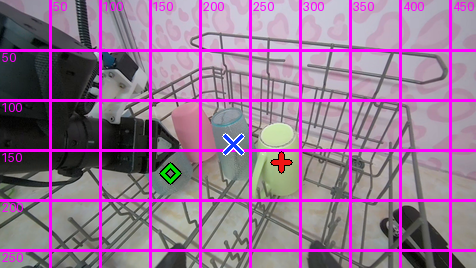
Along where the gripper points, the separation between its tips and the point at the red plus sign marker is 7.6 in.
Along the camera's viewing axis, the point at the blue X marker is 13.6 in out.
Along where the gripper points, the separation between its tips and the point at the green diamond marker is 8.9 in.
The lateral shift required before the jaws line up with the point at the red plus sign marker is 2.3 in to the right.
